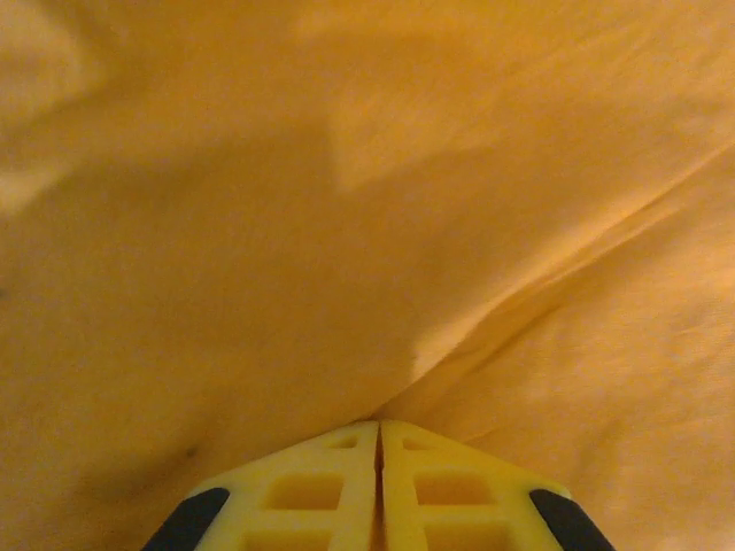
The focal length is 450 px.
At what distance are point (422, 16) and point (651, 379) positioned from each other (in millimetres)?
92

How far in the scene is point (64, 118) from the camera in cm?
8.1

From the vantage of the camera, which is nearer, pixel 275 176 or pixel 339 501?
pixel 339 501

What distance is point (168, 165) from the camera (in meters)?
0.08

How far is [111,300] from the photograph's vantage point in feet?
0.28

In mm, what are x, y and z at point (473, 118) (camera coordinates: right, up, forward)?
(21, 32, 92)

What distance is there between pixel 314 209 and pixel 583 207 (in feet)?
0.19

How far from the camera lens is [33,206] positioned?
82mm

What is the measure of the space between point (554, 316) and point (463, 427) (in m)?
0.03

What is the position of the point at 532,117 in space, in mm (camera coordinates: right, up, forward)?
(34, 33, 94)

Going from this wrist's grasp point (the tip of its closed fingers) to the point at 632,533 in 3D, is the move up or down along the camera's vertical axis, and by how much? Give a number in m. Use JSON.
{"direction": "down", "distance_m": 0.022}

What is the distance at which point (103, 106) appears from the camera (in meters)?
0.08

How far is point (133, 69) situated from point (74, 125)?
0.049ft

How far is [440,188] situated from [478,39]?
0.102ft

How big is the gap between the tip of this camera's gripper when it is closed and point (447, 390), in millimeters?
18

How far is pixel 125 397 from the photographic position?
8.6cm

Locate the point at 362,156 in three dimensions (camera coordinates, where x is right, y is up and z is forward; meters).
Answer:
(-0.002, 0.024, 0.090)

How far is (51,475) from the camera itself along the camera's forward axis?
8.4cm

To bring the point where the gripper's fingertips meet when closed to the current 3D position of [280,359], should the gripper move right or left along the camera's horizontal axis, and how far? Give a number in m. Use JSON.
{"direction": "left", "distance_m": 0.020}

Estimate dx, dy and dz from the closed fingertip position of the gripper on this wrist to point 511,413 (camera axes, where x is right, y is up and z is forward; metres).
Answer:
(0.028, 0.006, 0.002)

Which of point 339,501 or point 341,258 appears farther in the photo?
point 341,258

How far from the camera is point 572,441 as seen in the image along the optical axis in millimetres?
98

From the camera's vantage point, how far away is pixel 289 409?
9.0 centimetres

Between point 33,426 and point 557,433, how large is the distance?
105 millimetres

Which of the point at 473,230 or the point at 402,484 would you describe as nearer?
the point at 402,484
